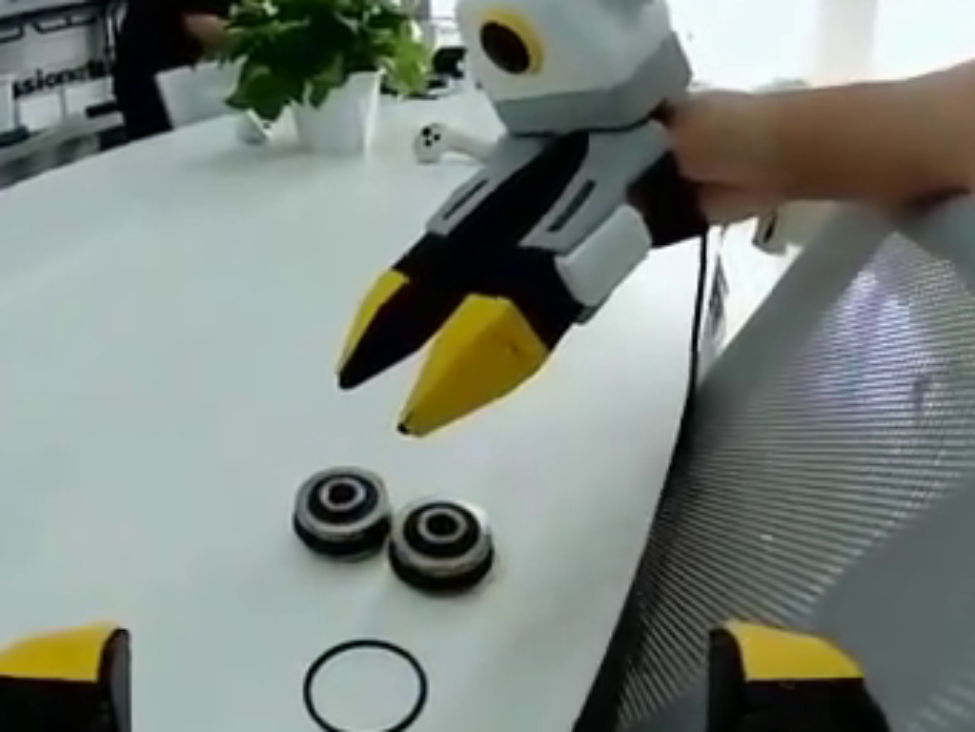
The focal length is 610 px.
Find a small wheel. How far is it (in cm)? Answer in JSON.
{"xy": [341, 507], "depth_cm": 25.1}
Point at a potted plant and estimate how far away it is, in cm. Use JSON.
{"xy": [315, 50], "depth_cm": 80.2}
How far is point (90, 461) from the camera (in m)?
0.298
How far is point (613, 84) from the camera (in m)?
0.184
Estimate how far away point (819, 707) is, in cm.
6.9
